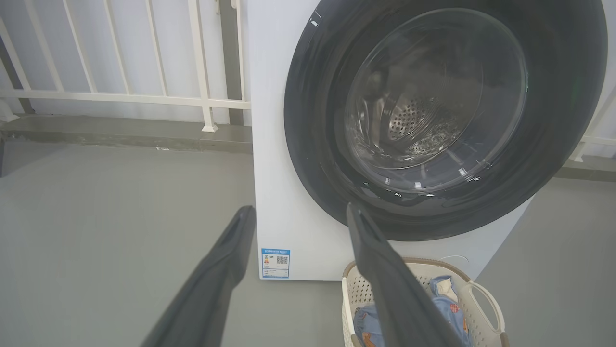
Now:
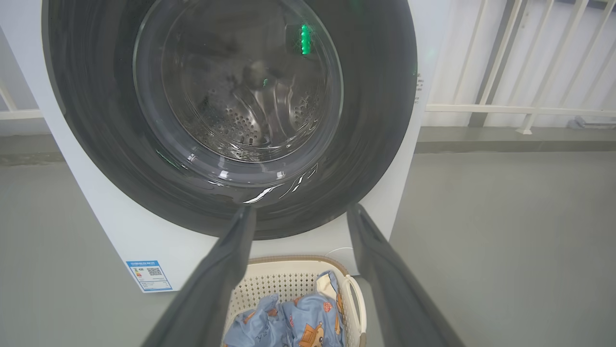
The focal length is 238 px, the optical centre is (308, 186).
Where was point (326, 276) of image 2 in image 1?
[448, 280]
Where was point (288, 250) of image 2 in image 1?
[407, 253]
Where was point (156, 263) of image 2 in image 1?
[288, 252]
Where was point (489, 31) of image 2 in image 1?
hidden
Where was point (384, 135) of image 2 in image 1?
[549, 161]
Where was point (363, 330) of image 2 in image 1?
[502, 330]
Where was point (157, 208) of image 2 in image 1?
[327, 204]
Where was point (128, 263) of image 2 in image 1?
[262, 250]
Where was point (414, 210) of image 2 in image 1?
hidden
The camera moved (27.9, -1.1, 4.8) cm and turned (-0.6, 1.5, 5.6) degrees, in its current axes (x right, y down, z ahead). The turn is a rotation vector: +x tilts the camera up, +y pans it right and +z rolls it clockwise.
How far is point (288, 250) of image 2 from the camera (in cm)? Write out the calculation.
Same point in image 1: (407, 253)
Lens distortion: small
Without the rotation = (407, 253) rotated by (0.6, -1.5, -5.6) degrees = (405, 240)
Parallax in x = 405 − 288 = 117 px
Pixels from centre = 405 − 308 = 97 px
Depth = (focal length × move right − pixels from centre × move ahead) ÷ parallax = (238 × 27.9 − 97 × 4.8) ÷ 117 = (6640.2 − 465.6) ÷ 117 = 6174.6 ÷ 117 = 52.8 cm
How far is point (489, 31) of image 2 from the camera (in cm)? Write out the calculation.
Same point in image 1: hidden, so can't triangulate
Depth ≈ 113.8 cm
